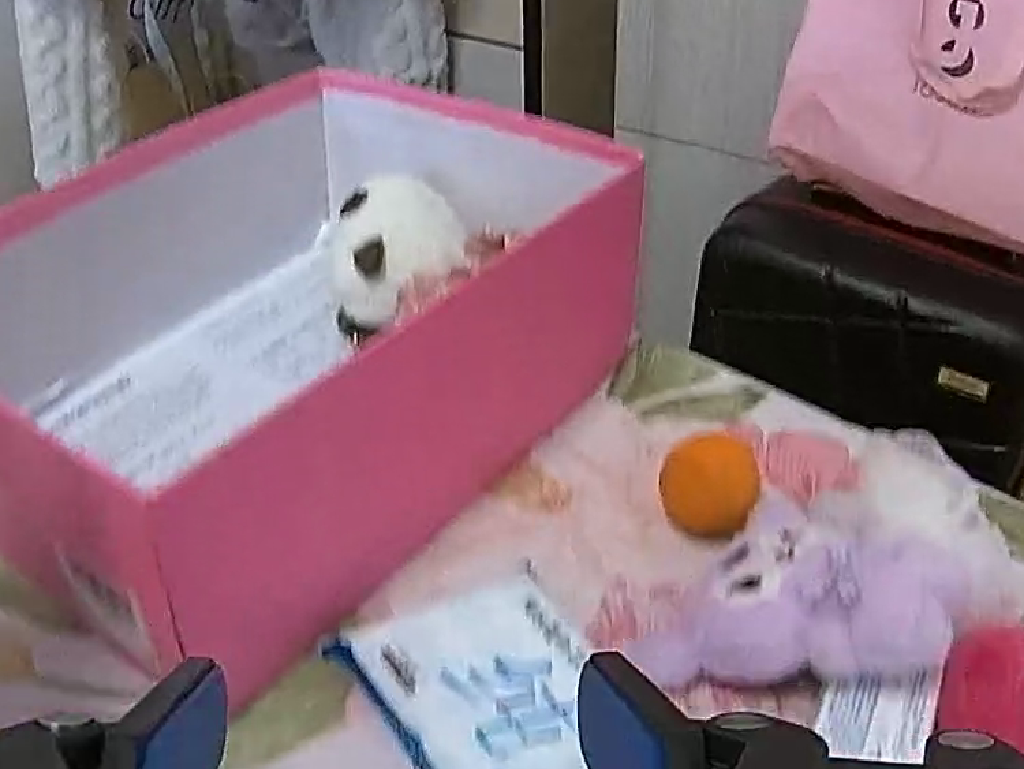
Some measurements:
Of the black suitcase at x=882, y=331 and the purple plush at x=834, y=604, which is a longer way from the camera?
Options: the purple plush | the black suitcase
the black suitcase
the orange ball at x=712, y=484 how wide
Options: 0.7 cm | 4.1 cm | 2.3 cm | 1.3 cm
4.1 cm
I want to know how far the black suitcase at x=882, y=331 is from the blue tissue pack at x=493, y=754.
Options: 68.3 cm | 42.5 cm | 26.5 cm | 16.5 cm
68.3 cm
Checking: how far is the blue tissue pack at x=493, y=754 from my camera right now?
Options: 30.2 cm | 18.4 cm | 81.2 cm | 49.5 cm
30.2 cm
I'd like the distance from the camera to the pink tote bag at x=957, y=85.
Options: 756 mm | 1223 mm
756 mm
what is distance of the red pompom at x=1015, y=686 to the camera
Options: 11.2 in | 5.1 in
11.2 in
